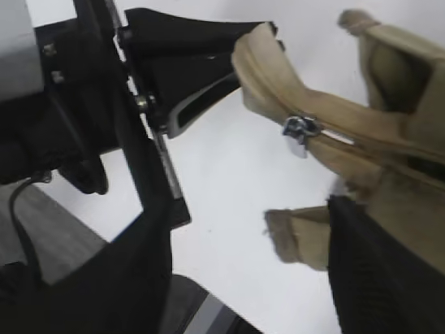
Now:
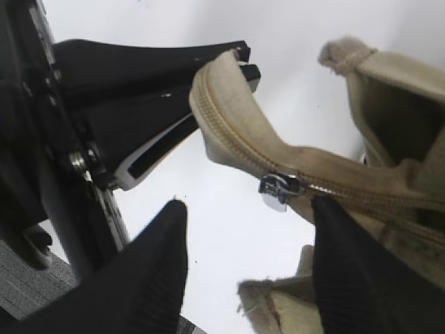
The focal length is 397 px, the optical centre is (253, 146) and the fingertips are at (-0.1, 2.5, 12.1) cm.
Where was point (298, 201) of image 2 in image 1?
[314, 146]
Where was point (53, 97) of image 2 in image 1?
[122, 50]
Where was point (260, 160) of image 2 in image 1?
[285, 105]
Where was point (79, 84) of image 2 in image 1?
[147, 42]
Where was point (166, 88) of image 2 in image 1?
[211, 52]
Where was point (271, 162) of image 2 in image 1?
[294, 108]
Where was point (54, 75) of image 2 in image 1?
[123, 35]
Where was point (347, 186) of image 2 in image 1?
[354, 132]
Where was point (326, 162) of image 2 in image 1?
[339, 107]
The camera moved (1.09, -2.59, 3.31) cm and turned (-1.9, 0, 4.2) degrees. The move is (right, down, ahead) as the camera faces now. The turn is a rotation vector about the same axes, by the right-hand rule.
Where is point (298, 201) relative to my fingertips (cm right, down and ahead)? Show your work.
Same point in image 1: (314, 146)
Lens distortion: small
With the camera's turn undone = (314, 146) rotated by (1.9, 0, -4.2) degrees = (313, 128)
Shift in y = 128 - 201 = -73 px
Pixels from centre = 128 - 146 = -18 px
Depth = (focal length * move down - pixels from centre * move ahead) / shift = (397 * (-2.59) - (-18) * 3.31) / (-73) = (-1028.23 - (-59.58)) / (-73) = -968.65 / (-73) = 13.3 cm
Right of the camera = (x - centre x) * depth / focal length = (298 - 253) * 13.3 / 397 = 1.5 cm
Down from the camera = (y - centre y) * depth / focal length = (201 - 146) * 13.3 / 397 = 1.8 cm
Offset = (right, down, depth) - fingertips = (1.5, 1.8, 13.3) - (-0.1, 2.5, 12.1) = (1.6, -0.7, 1.2) cm
Is that point where the fingertips would close? maybe
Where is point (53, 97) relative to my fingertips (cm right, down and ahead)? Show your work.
Same point in image 1: (122, 50)
Lens distortion: small
With the camera's turn undone = (122, 50) rotated by (1.9, 0, -4.2) degrees = (114, 46)
Shift in x = 114 - 53 = 61 px
Pixels from centre = 114 - 253 = -139 px
Depth = (focal length * move right - pixels from centre * move ahead) / shift = (397 * 1.09 - (-139) * 3.31) / 61 = (432.73 - (-460.09)) / 61 = 892.82 / 61 = 14.6 cm
Right of the camera = (x - centre x) * depth / focal length = (53 - 253) * 14.6 / 397 = -7.4 cm
Down from the camera = (y - centre y) * depth / focal length = (97 - 146) * 14.6 / 397 = -1.8 cm
Offset = (right, down, depth) - fingertips = (-7.4, -1.8, 14.6) - (-0.1, 2.5, 12.1) = (-7.3, -4.3, 2.5) cm
Is that point where the fingertips would close? no
